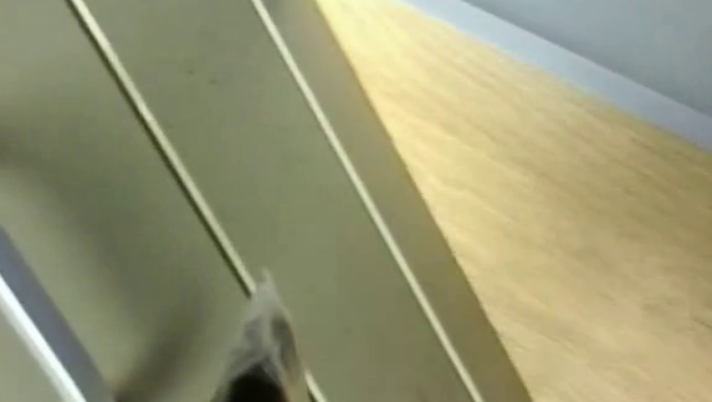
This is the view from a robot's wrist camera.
Give me the range from the camera to the handle near <0, 280>. Roughly is fine.
9 inches
Of the spot at pixel <403, 121> and the spot at pixel <185, 0>, which sits deeper in the scene?
the spot at pixel <403, 121>
Depth-wise, the spot at pixel <502, 279> or the spot at pixel <267, 324>: which comes first?
the spot at pixel <267, 324>
